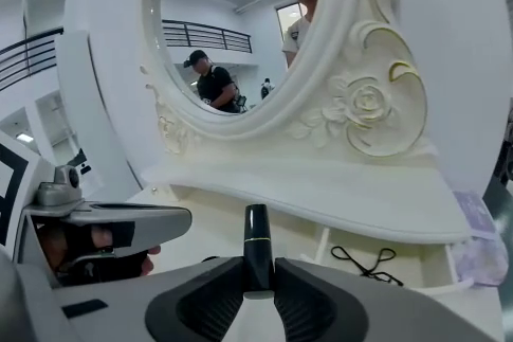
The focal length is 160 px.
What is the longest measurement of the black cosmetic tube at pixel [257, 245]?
6.6 cm.
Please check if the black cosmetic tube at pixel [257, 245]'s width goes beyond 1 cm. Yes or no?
Yes.
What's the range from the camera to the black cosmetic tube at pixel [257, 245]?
11.5 cm.
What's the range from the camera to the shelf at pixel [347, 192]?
18.3 cm.
